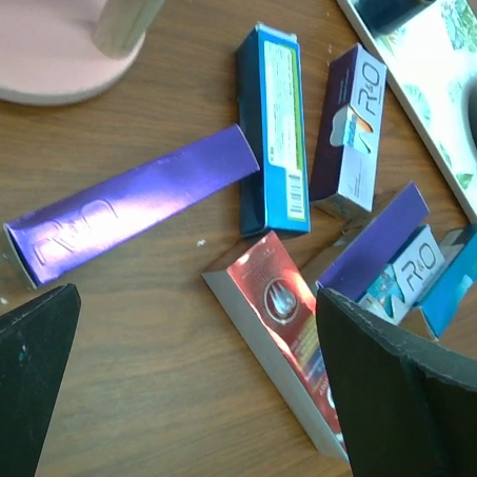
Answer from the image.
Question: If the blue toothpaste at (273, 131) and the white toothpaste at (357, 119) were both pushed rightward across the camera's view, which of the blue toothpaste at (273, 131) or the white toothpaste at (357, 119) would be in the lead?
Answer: the white toothpaste

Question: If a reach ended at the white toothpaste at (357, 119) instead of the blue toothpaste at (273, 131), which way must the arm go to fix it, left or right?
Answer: left

